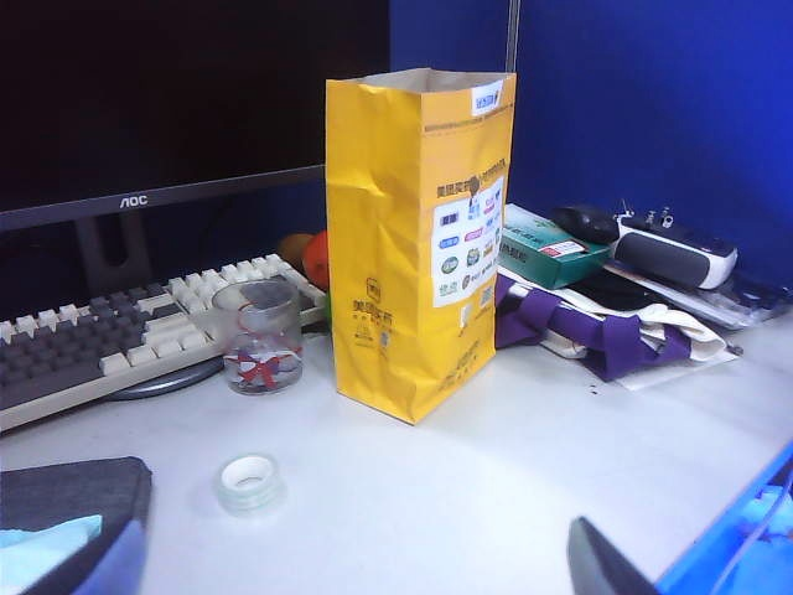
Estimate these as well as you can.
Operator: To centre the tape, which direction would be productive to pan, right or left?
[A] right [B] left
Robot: B
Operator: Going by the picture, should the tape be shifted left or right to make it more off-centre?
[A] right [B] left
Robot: B
